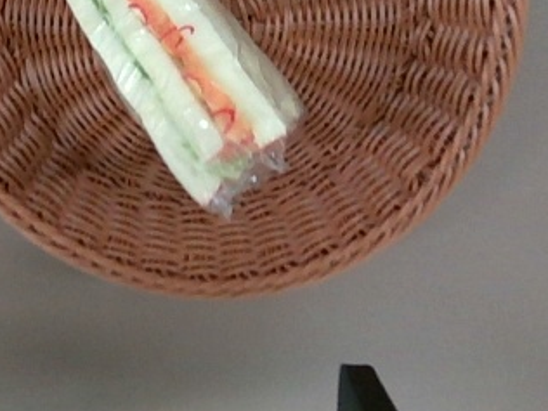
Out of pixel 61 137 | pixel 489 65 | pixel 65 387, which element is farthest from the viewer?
pixel 65 387

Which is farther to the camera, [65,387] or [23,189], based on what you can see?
[65,387]

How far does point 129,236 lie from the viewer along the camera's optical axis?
37.9 cm

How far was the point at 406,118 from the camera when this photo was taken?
1.232 feet

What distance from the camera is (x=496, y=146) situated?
0.416 meters

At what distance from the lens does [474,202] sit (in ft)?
1.416

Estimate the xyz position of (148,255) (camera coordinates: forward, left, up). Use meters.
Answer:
(0.378, 0.072, -0.028)

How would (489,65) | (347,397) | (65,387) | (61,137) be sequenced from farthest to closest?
(65,387) > (61,137) > (489,65) > (347,397)

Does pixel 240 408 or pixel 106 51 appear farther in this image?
pixel 240 408

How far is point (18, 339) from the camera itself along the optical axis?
44.9 cm

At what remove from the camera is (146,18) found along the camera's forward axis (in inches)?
11.13

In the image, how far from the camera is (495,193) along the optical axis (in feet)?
1.412

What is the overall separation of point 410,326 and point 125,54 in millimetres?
284

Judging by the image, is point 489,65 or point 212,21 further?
point 489,65

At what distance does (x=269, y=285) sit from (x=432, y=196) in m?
0.100

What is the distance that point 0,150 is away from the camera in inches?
13.47

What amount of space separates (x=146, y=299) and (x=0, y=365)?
0.117 metres

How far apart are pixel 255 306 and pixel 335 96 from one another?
0.155 m

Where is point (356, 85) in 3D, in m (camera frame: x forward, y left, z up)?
(0.373, -0.044, 0.066)

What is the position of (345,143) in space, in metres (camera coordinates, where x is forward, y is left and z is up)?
(0.391, -0.040, 0.036)

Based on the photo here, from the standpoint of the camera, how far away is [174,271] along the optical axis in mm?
378

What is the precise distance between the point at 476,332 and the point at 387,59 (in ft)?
0.689

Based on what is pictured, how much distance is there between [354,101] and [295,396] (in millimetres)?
226
